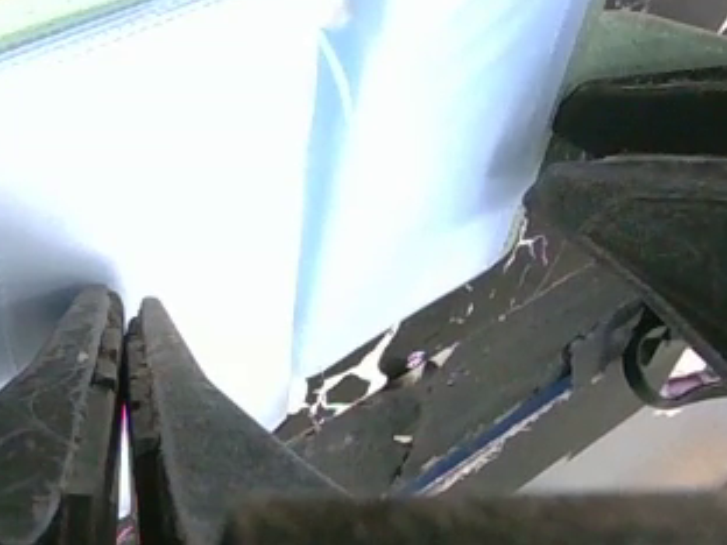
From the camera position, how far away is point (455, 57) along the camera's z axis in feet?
0.613

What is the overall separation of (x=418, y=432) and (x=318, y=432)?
0.053m

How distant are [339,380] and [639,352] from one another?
18.3cm

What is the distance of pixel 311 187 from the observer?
0.590 ft

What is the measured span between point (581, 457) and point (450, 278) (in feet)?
0.757

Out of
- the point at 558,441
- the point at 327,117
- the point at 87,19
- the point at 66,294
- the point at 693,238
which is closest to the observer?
the point at 87,19

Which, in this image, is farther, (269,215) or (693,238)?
(693,238)

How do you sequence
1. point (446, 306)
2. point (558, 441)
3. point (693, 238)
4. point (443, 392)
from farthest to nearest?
point (558, 441) > point (443, 392) > point (446, 306) > point (693, 238)

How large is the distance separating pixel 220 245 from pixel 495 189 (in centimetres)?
7.9

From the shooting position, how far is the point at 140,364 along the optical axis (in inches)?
4.41

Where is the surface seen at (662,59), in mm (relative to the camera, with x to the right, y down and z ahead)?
(64, -47, 238)

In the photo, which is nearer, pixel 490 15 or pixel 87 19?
pixel 87 19

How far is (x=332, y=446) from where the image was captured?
26.9 cm

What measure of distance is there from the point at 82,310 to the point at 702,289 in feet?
0.414

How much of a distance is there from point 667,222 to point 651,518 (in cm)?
17.1

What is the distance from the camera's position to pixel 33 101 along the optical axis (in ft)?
0.406

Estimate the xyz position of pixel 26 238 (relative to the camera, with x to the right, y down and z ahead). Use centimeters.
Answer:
(-4.7, -0.4, 13.6)

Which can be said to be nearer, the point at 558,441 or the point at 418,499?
the point at 418,499

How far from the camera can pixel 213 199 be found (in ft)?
0.527

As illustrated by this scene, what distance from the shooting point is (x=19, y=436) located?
0.086 m

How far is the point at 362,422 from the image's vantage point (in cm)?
27.2

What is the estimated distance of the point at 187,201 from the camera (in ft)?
0.512

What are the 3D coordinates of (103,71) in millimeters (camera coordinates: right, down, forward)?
(-34, -27, 130)
